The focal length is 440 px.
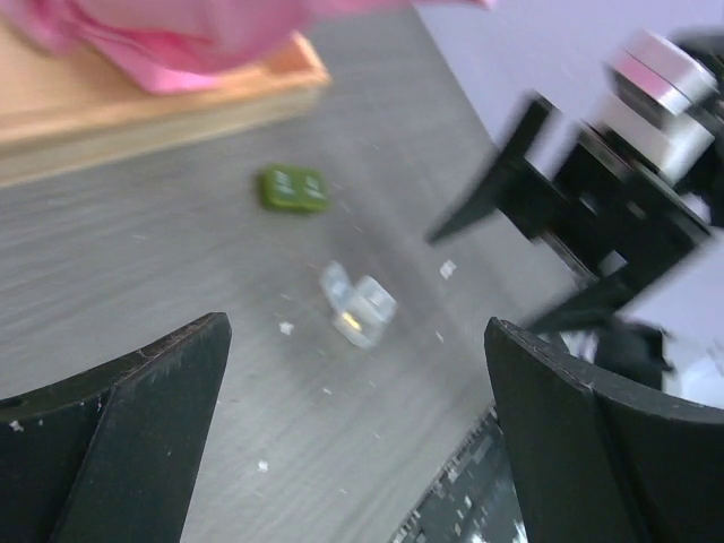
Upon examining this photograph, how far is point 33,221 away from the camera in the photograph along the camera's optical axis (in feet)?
0.923

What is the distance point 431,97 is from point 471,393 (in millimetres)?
423

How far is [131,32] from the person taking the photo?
1.047 ft

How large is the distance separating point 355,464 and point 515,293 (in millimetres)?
344

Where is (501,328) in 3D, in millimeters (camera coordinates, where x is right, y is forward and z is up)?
(41, 132, -16)

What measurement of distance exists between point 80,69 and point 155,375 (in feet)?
1.111

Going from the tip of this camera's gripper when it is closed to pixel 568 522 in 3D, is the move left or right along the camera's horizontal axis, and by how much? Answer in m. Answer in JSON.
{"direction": "right", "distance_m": 0.045}

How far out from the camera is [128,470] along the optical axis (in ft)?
0.274

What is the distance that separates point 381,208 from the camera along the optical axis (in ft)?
1.619

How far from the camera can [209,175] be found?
1.226 ft

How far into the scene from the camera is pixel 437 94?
2.180ft

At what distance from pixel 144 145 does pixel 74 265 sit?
106 mm

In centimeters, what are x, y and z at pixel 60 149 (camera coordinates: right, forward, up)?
(-19.1, 27.7, 7.8)

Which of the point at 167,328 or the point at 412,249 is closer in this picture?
the point at 167,328

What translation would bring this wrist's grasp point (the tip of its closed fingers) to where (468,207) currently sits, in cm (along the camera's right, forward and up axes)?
(7.8, 16.6, 6.4)

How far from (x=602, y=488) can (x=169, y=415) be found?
0.090 m

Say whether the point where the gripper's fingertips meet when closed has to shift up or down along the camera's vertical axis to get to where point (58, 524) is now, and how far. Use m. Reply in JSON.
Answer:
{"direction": "down", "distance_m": 0.022}

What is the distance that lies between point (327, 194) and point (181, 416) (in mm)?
324

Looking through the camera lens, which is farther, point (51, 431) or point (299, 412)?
point (299, 412)

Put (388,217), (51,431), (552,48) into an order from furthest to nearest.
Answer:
(552,48) > (388,217) > (51,431)

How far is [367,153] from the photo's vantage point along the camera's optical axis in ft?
1.680

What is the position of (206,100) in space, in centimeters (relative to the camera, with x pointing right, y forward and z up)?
(-11.8, 33.4, 13.1)

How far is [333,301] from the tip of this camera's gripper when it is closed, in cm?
22.9

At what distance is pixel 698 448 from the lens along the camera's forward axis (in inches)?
2.22

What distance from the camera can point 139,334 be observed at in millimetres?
297

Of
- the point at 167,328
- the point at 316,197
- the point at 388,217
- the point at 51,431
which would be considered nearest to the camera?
the point at 51,431

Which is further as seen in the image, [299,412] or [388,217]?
[388,217]
